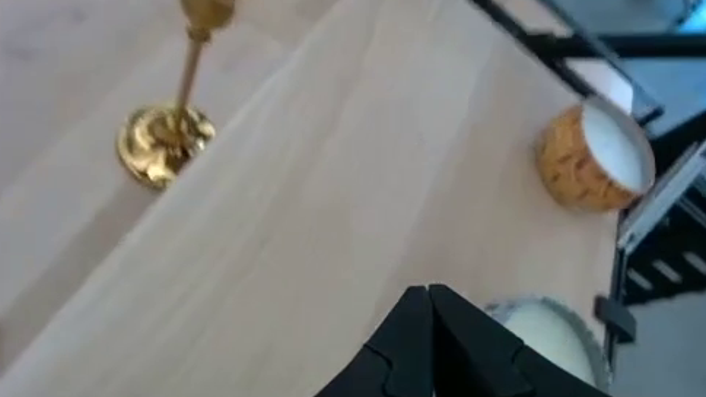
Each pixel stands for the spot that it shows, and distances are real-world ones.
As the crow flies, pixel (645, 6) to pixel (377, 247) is three hundred fifty-six centimetres.
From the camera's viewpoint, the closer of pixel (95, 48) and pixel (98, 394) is pixel (98, 394).
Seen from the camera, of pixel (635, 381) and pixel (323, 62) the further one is pixel (635, 381).
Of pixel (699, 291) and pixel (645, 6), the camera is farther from pixel (645, 6).
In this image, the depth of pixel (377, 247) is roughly twenty centimetres.
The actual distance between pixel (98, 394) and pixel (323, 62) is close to sixteen centimetres.
